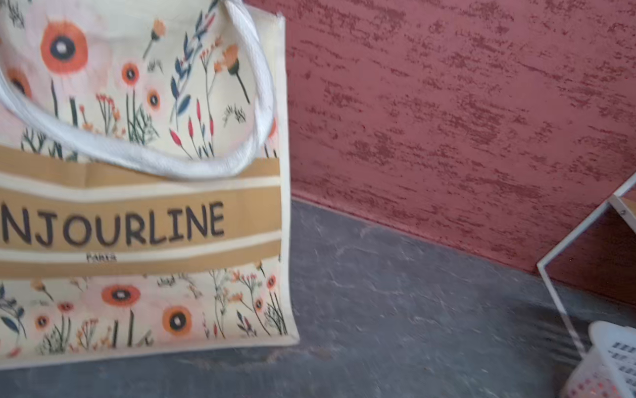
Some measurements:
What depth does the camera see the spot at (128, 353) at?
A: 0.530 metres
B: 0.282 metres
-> B: 0.282 metres
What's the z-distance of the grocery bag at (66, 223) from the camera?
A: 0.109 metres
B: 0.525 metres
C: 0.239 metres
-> C: 0.239 metres
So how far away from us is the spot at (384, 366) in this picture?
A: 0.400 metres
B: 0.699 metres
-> A: 0.400 metres
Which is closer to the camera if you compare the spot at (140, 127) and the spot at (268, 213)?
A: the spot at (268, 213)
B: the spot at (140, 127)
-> B: the spot at (140, 127)
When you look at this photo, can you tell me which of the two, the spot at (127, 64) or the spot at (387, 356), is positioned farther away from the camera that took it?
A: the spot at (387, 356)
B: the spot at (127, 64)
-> A: the spot at (387, 356)
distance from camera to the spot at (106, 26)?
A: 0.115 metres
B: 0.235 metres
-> B: 0.235 metres
